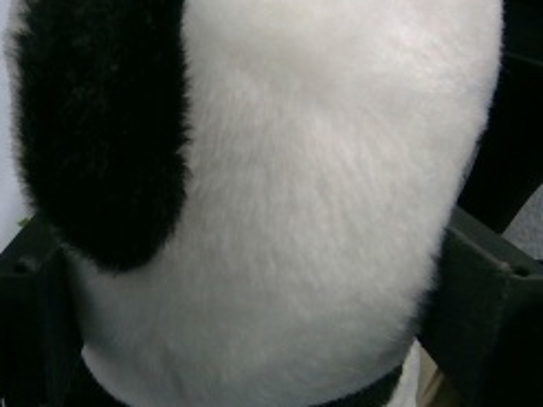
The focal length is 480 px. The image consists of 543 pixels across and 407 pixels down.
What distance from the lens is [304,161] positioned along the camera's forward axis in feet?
0.21

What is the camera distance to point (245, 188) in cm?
6.2

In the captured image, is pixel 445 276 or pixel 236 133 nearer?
pixel 236 133

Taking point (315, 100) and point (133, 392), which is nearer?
point (315, 100)

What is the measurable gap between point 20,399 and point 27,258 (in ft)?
0.07

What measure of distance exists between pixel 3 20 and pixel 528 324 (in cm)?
38.7

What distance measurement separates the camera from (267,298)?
6.8 centimetres

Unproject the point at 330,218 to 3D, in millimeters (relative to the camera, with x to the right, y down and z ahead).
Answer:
(8, 2, 66)

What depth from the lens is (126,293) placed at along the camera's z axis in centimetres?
7.1

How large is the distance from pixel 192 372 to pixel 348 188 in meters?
0.04

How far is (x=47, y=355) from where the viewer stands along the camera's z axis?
0.237 feet

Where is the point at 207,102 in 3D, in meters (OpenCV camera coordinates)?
(-0.008, -0.013, 0.058)

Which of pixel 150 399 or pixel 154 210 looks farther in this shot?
pixel 150 399

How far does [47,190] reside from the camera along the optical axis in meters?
0.06

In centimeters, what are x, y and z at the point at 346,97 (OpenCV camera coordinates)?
(0.9, -1.3, 6.2)

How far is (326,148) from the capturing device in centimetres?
6.3

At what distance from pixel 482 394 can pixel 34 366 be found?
7.0 cm

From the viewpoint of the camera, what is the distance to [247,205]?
63mm

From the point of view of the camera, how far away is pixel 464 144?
0.07 m

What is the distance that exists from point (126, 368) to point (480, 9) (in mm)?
76
